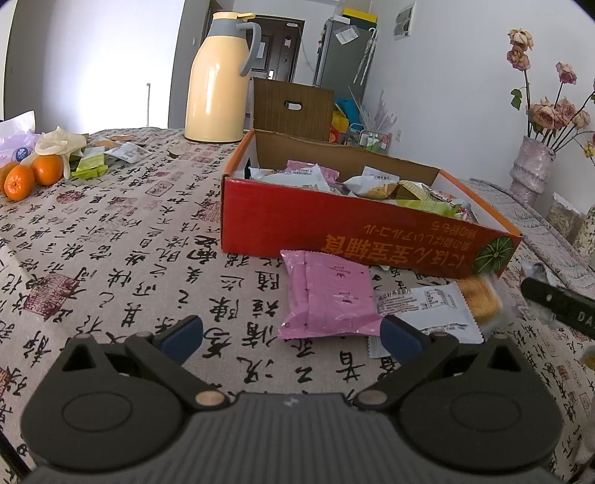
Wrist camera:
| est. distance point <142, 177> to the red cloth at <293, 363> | no red cloth in this image |
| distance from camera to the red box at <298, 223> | 22.3 cm |
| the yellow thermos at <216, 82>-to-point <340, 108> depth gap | 208.2 cm |
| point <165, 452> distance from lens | 3.9 cm |
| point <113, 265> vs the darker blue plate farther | not in frame |
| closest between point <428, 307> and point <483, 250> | point <428, 307> |
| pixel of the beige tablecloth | <130, 261> |
